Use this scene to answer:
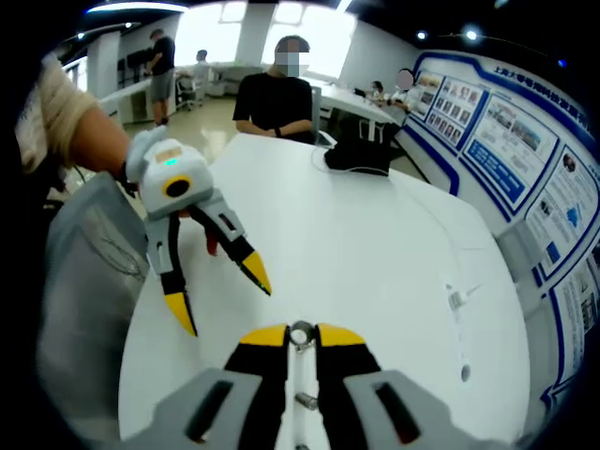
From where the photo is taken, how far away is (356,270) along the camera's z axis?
0.332 meters

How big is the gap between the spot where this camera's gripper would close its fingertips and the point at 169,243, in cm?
15.7

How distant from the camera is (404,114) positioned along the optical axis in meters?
1.849

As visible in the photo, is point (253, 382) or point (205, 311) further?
point (205, 311)

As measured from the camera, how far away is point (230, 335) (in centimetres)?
21.7

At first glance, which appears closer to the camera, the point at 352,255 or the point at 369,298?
the point at 369,298

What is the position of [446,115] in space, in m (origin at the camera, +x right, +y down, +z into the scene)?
(2.238, -1.808, 2.068)

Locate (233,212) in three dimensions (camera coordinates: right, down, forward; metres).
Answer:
(-0.078, -0.021, 0.211)

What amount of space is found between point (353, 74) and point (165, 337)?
4695 mm

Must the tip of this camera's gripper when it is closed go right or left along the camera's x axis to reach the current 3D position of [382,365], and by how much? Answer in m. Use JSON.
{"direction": "right", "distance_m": 0.112}

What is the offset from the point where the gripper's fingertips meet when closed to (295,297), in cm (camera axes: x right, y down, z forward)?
(-1.5, 3.5, 15.0)

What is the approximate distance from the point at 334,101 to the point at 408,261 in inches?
70.41

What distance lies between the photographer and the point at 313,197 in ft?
1.435

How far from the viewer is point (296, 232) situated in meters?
0.357

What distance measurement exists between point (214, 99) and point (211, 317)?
4.839 m

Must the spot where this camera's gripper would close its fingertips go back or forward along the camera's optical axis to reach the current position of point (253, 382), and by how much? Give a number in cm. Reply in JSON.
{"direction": "back", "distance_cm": 7.8}

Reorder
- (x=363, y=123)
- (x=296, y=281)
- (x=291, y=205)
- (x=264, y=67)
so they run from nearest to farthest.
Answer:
(x=296, y=281) → (x=291, y=205) → (x=363, y=123) → (x=264, y=67)

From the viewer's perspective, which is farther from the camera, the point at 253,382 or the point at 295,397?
the point at 295,397

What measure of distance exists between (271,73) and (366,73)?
362.2cm

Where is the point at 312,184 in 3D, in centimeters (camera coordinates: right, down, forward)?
(2.2, -11.5, 47.3)

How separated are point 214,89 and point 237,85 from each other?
53.2 centimetres

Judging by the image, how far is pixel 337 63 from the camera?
2.922m

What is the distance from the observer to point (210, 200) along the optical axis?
20.2 centimetres

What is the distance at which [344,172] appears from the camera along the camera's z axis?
1.814ft

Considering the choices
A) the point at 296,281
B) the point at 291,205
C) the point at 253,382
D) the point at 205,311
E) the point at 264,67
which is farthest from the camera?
the point at 264,67

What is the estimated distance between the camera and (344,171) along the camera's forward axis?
1.806 feet

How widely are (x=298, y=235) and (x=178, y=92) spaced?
389.0 centimetres
